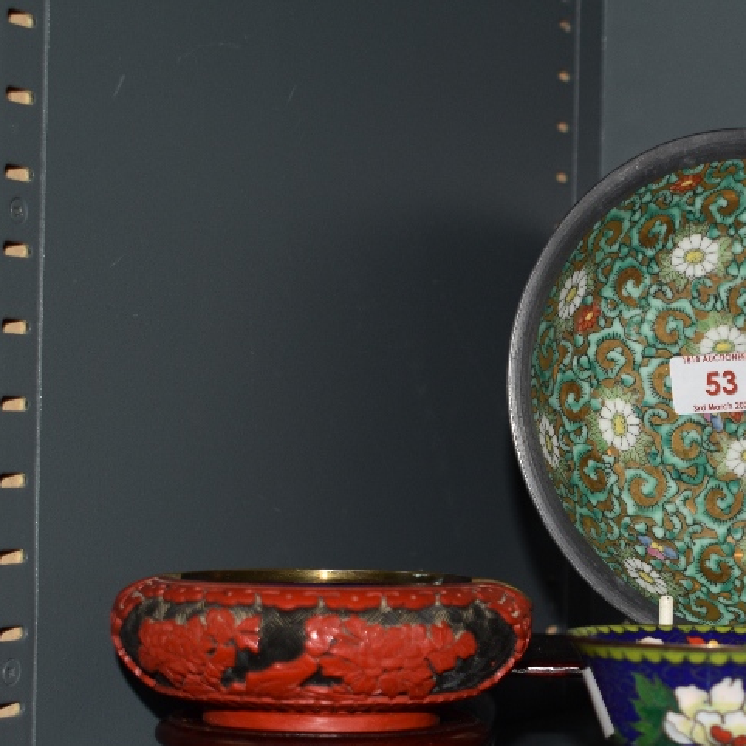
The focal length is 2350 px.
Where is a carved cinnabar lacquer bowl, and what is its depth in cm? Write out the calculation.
Location: (321, 644)
Edges: (116, 644), (525, 644)
Size in the image = 525 - 116 = 409 px
True size: about 11.3 cm
Depth = focal length * true size / size in the image = 2350 * 11.3 / 409 = 64.9 cm
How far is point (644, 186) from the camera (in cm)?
81.4
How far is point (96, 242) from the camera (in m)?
0.692
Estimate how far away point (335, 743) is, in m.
0.658
